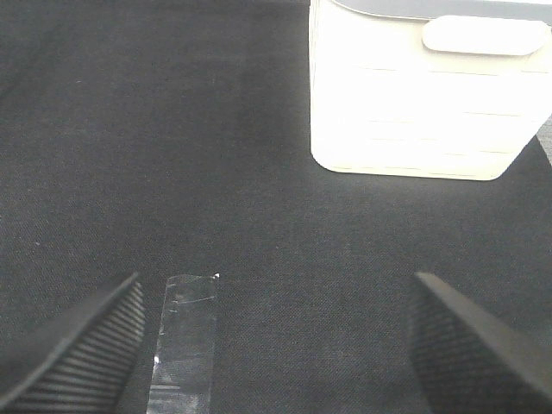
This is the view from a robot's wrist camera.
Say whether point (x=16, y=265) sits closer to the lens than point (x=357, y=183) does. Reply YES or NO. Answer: YES
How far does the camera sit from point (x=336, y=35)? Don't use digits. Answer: three hundred fifty-three millimetres
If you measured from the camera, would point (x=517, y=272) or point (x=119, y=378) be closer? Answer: point (x=119, y=378)
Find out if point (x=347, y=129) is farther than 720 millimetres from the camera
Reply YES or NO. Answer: NO
